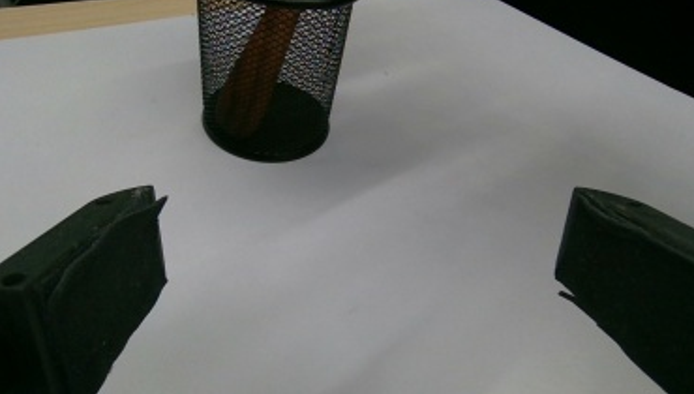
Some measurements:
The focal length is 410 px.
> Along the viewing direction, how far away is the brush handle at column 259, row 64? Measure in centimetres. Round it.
Depth: 20 cm.
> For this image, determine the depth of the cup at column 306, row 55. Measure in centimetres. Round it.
Looks like 21 cm.
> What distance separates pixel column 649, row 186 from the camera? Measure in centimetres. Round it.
Roughly 31 cm.
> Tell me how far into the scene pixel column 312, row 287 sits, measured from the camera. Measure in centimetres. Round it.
Roughly 19 cm.
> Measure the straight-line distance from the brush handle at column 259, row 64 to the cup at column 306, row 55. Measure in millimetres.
Around 24 mm, point to point.
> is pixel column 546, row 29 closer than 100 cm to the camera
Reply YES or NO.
YES.
